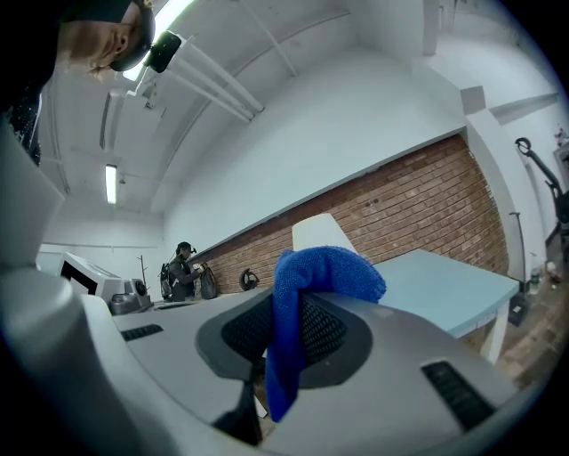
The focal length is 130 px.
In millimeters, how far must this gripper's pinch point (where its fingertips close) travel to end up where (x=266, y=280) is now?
1404

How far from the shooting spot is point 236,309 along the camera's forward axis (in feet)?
0.21

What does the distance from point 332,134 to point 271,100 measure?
109.4 centimetres

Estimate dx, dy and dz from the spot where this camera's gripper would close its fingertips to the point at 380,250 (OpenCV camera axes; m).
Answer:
(0.714, 0.150, 0.771)

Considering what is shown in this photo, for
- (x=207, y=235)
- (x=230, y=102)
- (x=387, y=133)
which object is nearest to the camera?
(x=387, y=133)

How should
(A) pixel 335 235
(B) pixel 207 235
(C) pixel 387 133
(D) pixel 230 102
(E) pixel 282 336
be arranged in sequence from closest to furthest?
1. (E) pixel 282 336
2. (A) pixel 335 235
3. (C) pixel 387 133
4. (D) pixel 230 102
5. (B) pixel 207 235

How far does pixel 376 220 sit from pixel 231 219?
1462mm

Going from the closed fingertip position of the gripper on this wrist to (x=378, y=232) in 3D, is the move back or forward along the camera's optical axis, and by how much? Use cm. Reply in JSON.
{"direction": "forward", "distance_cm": 78.9}

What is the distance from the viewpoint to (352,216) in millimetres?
1001

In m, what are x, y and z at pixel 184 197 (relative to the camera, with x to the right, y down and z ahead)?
(-2.108, -0.547, 2.370)

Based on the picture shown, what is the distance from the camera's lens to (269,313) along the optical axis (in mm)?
88

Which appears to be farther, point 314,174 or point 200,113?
point 200,113

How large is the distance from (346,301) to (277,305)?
0.05m

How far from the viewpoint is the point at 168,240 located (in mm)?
2897

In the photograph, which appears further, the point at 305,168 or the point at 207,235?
the point at 207,235

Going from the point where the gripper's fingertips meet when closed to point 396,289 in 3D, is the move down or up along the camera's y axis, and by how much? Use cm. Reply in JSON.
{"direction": "down", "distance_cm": 21.9}

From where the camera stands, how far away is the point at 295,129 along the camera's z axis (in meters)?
1.16

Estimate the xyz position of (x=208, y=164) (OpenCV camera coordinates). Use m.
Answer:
(-1.279, -0.978, 1.928)

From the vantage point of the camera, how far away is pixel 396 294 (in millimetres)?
395

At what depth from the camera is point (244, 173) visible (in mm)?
1465

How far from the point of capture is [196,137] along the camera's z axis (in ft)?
5.79

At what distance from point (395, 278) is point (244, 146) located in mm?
1912

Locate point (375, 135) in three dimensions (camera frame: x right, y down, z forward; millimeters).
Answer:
(687, -673, 806)

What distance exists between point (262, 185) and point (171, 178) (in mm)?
2550

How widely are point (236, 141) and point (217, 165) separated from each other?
46.0 centimetres

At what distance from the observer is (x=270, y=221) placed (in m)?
1.40
